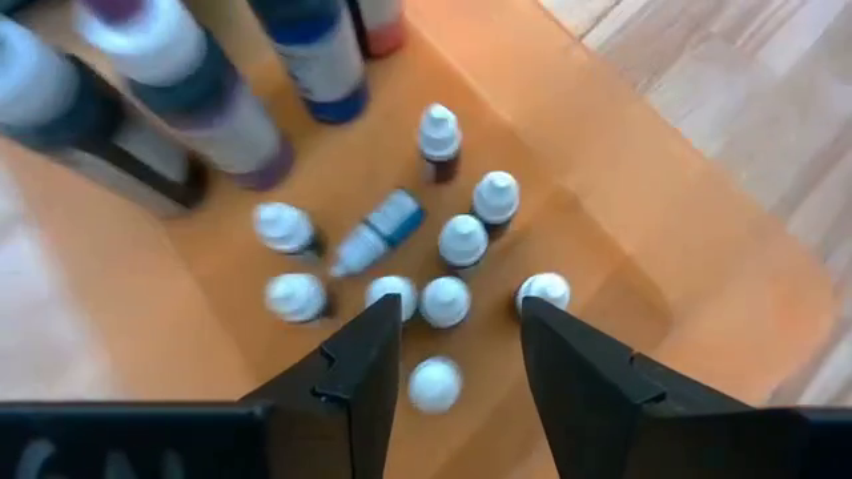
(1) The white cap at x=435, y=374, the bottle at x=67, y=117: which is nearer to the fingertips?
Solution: The white cap
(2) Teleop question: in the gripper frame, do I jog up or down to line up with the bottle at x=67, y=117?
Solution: Up
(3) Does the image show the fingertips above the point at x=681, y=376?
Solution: Yes
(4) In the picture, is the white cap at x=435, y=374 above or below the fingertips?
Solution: Below
